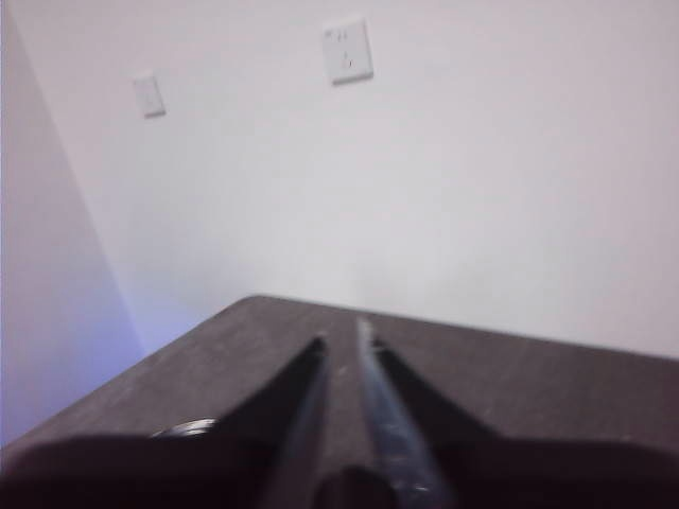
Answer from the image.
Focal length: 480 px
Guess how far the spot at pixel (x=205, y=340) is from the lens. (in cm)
101.6 centimeters
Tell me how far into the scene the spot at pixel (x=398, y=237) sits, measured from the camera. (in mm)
898 millimeters
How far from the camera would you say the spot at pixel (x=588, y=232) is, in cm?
71.4 centimeters
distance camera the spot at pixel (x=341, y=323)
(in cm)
98.6 centimeters
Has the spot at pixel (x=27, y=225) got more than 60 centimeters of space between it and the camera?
Yes
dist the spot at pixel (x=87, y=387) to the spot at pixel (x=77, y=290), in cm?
29.0 centimeters
